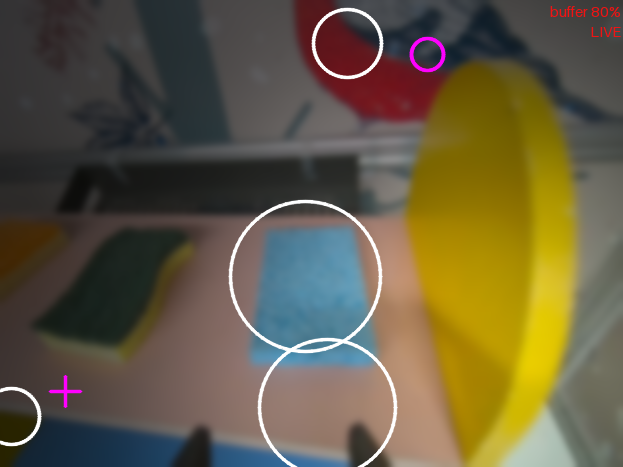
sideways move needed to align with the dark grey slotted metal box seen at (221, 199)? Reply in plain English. Centering the tool tip on the dark grey slotted metal box seen at (221, 199) calls for a sideways translation of 0.081 m left.
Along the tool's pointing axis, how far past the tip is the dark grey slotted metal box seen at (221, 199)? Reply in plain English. Projected onto the approach axis, the distance from the fingertips to the dark grey slotted metal box seen at (221, 199) comes to 0.388 m.
